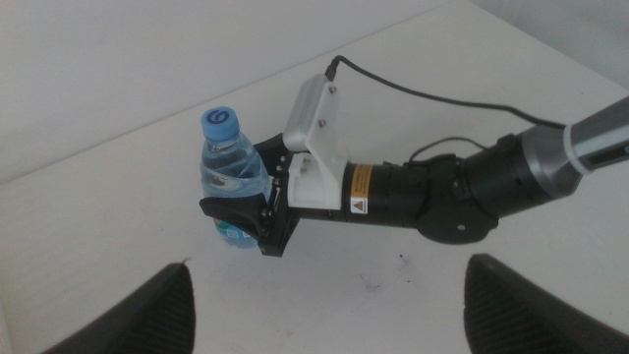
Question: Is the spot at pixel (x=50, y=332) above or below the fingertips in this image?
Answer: In the image, the spot at pixel (x=50, y=332) is below the fingertips.

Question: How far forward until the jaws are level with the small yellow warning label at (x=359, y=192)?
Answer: Ignoring sideways offset, the small yellow warning label at (x=359, y=192) is ahead of the fingertips along the approach axis by 245 mm.

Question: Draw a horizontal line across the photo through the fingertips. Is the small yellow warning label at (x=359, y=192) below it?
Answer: No.

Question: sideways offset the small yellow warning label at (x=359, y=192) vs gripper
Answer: The lateral offset of the small yellow warning label at (x=359, y=192) from the gripper fingertips is 34 mm right.

